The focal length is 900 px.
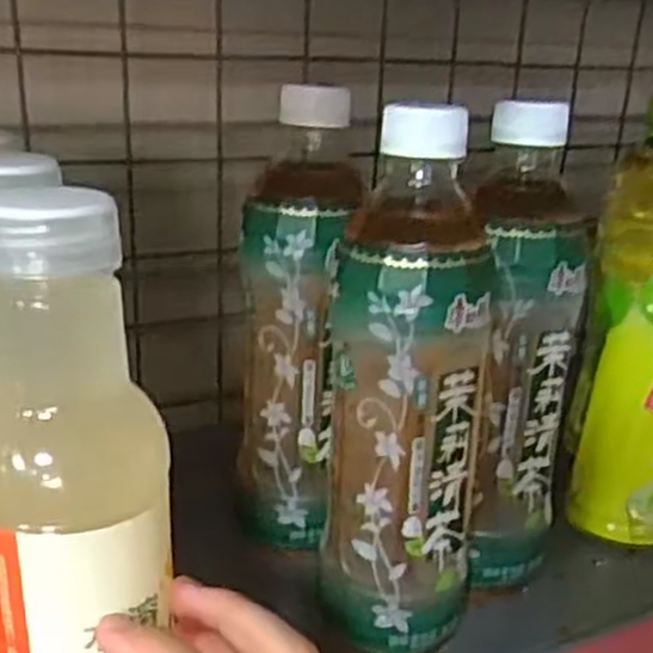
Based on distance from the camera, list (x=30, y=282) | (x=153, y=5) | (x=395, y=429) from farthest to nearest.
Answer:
(x=153, y=5), (x=395, y=429), (x=30, y=282)

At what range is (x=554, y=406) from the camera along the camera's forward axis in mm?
390

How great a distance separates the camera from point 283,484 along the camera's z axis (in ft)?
1.401

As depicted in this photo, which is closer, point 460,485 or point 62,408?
point 62,408

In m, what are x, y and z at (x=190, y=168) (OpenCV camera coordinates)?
(-0.086, -0.098, 0.585)

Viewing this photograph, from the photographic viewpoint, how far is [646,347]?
0.429 meters

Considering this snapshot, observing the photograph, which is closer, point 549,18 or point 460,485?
point 460,485

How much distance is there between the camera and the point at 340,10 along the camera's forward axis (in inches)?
22.14

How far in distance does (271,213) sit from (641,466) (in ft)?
0.744

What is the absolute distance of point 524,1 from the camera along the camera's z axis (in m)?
0.629

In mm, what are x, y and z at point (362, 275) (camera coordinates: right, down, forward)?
(13, -18, 324)

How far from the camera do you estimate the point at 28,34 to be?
0.563 meters

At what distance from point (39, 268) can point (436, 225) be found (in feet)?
0.458

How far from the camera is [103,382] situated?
274mm

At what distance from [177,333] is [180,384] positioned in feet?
0.104

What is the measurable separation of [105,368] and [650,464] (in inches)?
11.65

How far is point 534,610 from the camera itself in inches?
16.02

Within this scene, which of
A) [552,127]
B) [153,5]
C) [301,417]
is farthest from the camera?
[153,5]

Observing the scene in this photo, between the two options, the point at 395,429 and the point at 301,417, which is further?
the point at 301,417

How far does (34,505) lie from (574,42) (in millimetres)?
531

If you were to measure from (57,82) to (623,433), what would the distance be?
39.8 cm

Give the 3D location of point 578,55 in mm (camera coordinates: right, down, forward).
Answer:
(180, -191, 662)

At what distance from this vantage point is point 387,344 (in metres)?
0.324
